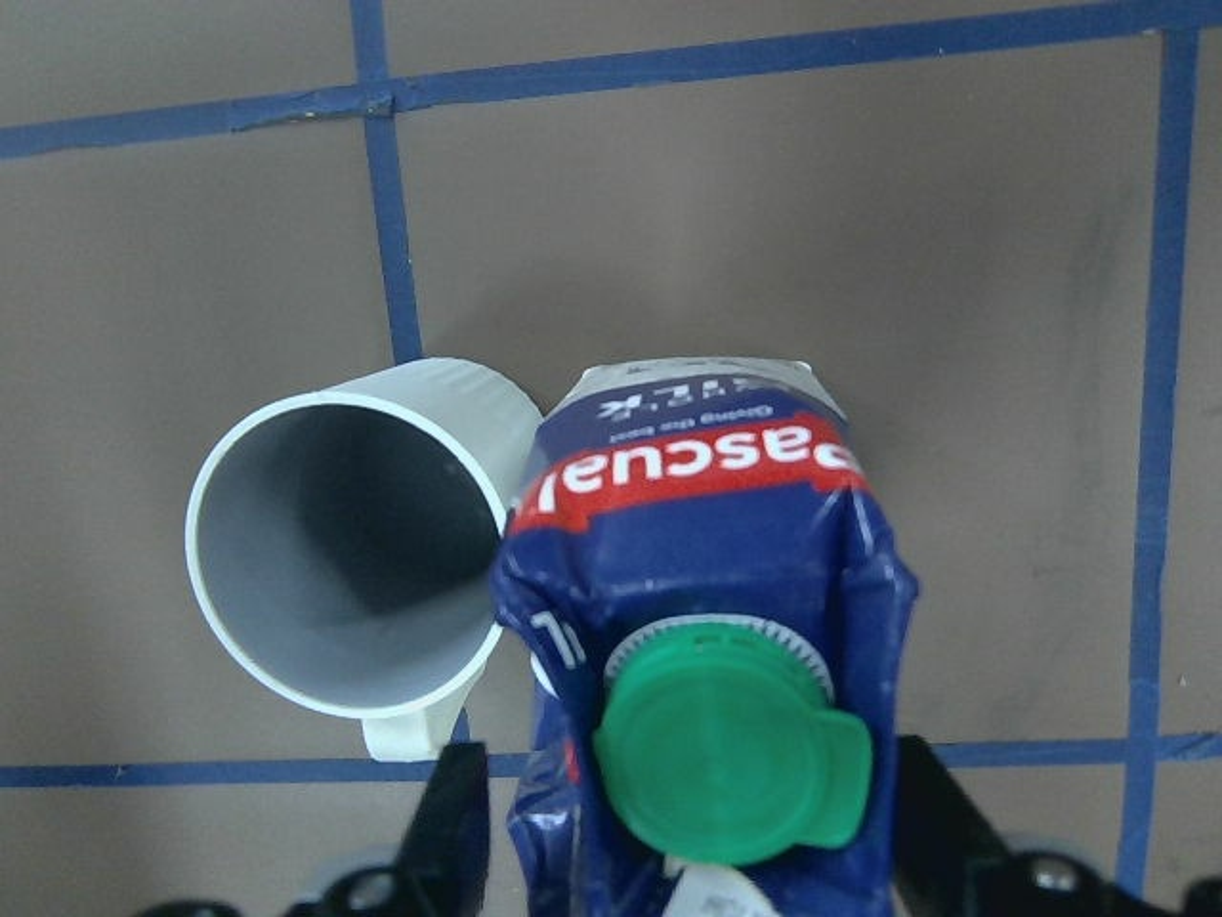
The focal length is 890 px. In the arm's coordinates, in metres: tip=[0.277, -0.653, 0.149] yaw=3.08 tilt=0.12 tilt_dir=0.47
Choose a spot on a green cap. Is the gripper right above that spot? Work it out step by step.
Green cap: pixel (732, 765)
Spot straight below the gripper: (680, 778)
Gap right in the picture ~ 0.007 m
Gap up in the picture ~ 0.027 m
Picture right, in the arm's axes = (cos(yaw), sin(yaw)) = (cos(3.08), sin(3.08)) = (-0.998, 0.062)
Picture up, in the arm's axes = (-sin(yaw), cos(yaw)) = (-0.062, -0.998)
Move = gap right * picture right + gap up * picture up = 0.007 * (-0.998, 0.062) + 0.027 * (-0.062, -0.998) = (-0.009, -0.027) m
Target = tip + move = (0.277, -0.653) + (-0.009, -0.027) = (0.268, -0.680) m
Length of the move = sqrt((-0.009)**2 + (-0.027)**2) = 0.028 m
Lined up (within 0.02 m)? 0.028 >= 0.02, so no
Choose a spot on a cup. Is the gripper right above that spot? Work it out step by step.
Cup: pixel (346, 511)
Spot straight below the gripper: (680, 778)
Gap right in the picture ~ -0.117 m
Gap up in the picture ~ 0.017 m
Picture right, in the arm's axes = (cos(yaw), sin(yaw)) = (cos(3.08), sin(3.08)) = (-0.998, 0.062)
Picture up, in the arm's axes = (-sin(yaw), cos(yaw)) = (-0.062, -0.998)
Move = gap right * picture right + gap up * picture up = -0.117 * (-0.998, 0.062) + 0.017 * (-0.062, -0.998) = (0.116, -0.024) m
Target = tip + move = (0.277, -0.653) + (0.116, -0.024) = (0.393, -0.677) m
Length of the move = sqrt(0.116**2 + (-0.024)**2) = 0.118 m
Lined up (within 0.02 m)? 0.118 >= 0.02, so no
